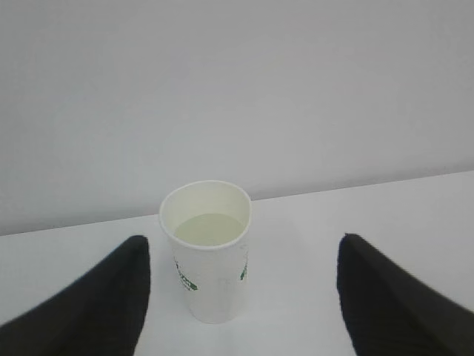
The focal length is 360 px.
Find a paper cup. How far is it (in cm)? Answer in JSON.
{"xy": [207, 256], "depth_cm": 27.9}
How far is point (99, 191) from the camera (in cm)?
48.7
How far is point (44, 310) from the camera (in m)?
0.077
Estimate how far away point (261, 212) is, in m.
0.489
